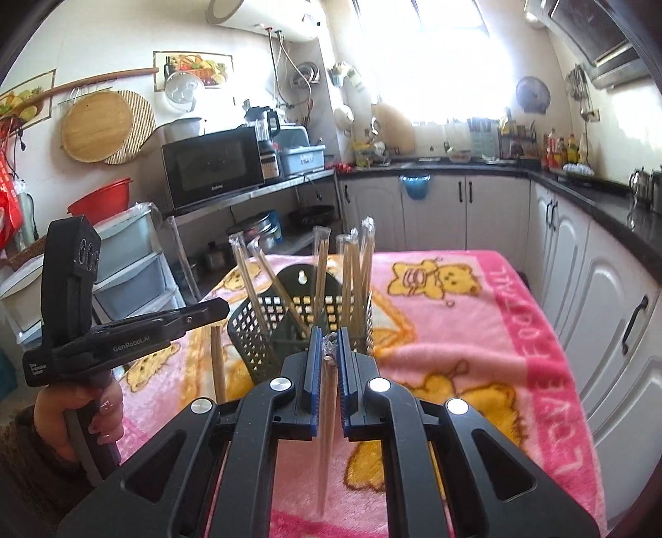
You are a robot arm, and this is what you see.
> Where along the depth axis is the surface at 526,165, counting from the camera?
112.3 centimetres
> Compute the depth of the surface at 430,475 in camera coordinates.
4.2 centimetres
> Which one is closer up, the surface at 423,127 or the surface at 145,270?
the surface at 145,270
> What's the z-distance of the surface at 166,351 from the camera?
44.6 centimetres
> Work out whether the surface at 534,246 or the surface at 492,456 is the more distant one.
the surface at 534,246
